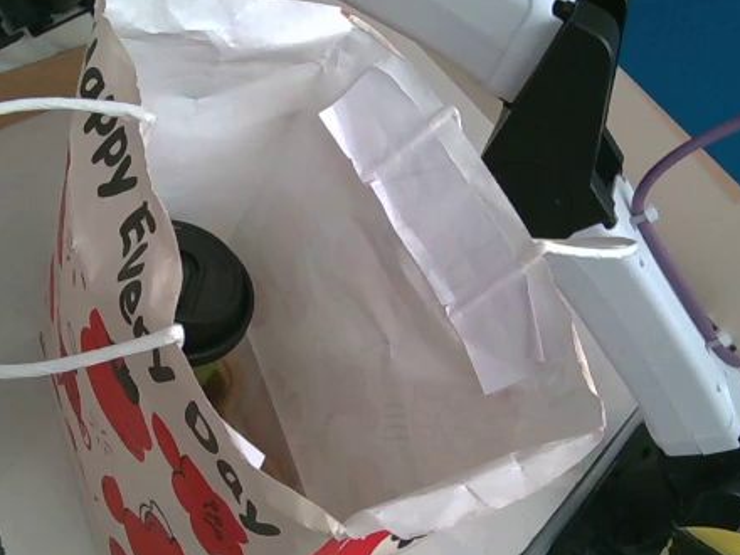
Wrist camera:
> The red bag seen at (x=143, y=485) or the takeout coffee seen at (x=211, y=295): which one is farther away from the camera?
the takeout coffee
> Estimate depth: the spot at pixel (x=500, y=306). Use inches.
11 inches
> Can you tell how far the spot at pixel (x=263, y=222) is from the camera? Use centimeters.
38 centimeters
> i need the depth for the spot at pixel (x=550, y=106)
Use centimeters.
32 centimeters
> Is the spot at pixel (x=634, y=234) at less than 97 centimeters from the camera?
yes
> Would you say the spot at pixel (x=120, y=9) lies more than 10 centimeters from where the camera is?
yes
